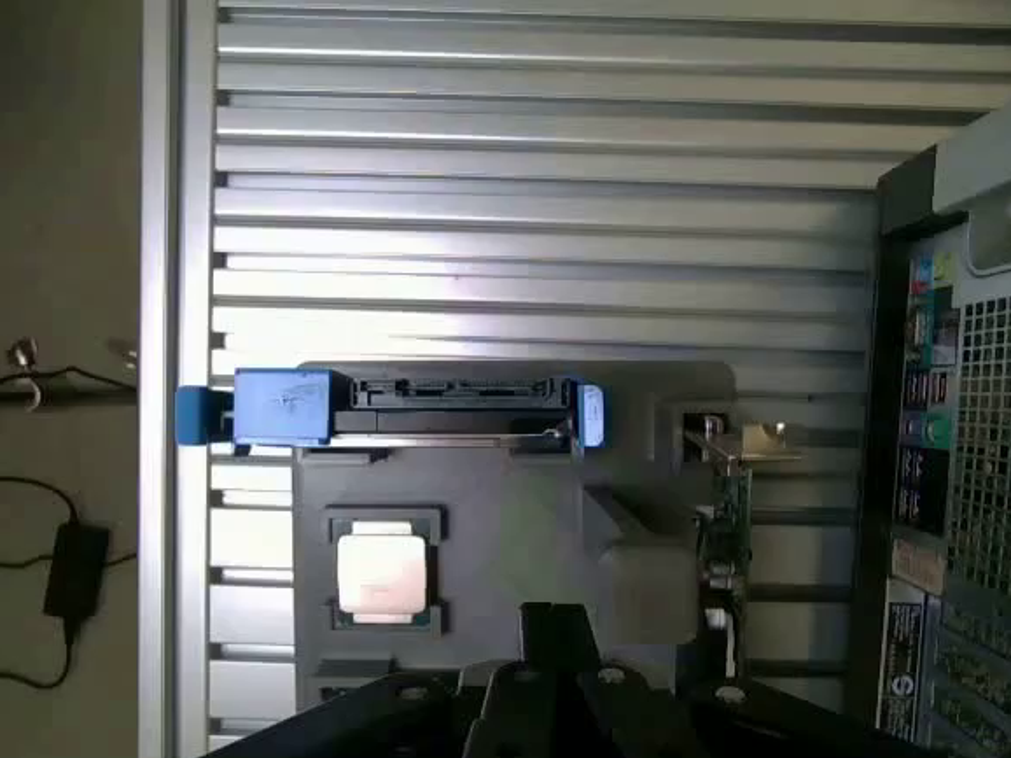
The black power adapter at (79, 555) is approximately nine centimetres in width.
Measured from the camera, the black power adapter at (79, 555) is one hundred twenty-one centimetres away.
